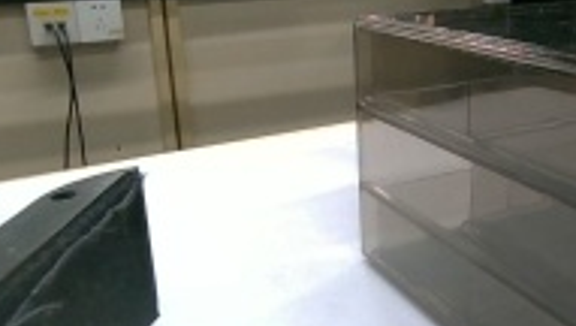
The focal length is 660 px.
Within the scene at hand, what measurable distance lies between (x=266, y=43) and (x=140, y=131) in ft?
0.840

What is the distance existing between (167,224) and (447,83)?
184 mm

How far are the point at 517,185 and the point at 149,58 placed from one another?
96.7 cm

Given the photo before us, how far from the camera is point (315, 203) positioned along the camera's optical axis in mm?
357

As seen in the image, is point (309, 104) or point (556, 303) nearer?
point (556, 303)

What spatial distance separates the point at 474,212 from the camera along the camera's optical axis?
0.703 feet

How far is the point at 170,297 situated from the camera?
0.280 m

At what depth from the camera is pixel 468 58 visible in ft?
0.646

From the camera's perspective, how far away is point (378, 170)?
26.5 cm

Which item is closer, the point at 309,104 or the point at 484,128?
the point at 484,128

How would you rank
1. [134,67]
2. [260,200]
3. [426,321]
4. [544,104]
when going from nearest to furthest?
[544,104], [426,321], [260,200], [134,67]

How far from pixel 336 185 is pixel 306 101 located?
84.4cm

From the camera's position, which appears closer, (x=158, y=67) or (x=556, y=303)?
(x=556, y=303)

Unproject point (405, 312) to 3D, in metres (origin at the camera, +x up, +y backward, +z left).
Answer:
(-0.058, -0.253, -0.046)

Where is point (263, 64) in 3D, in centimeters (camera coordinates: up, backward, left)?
(17.1, -116.3, 3.8)

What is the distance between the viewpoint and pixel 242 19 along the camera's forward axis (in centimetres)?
112.8

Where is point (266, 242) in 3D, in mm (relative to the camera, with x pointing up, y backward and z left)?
(-38, -317, 9)

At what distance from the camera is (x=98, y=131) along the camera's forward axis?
1103 millimetres

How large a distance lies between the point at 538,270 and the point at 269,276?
13.3cm

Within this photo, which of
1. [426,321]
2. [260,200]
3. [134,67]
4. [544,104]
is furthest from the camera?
[134,67]

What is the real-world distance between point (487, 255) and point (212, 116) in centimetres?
97.7

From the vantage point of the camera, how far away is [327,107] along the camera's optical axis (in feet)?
4.037

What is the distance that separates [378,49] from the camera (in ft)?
0.805
